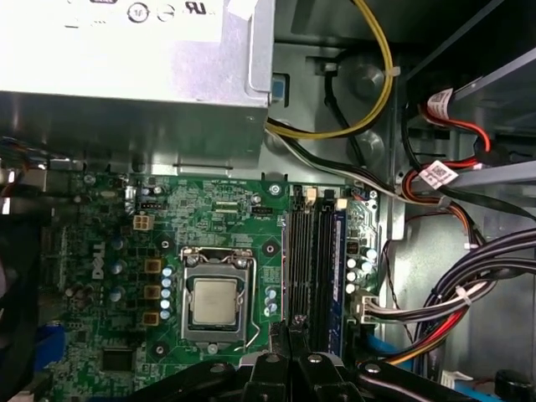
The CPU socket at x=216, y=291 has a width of 5.0 centimeters.
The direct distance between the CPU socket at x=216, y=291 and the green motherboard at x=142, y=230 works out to 6.7 centimeters.
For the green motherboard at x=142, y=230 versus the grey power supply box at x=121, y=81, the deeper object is the green motherboard.
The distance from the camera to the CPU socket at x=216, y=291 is 23.3 centimeters.
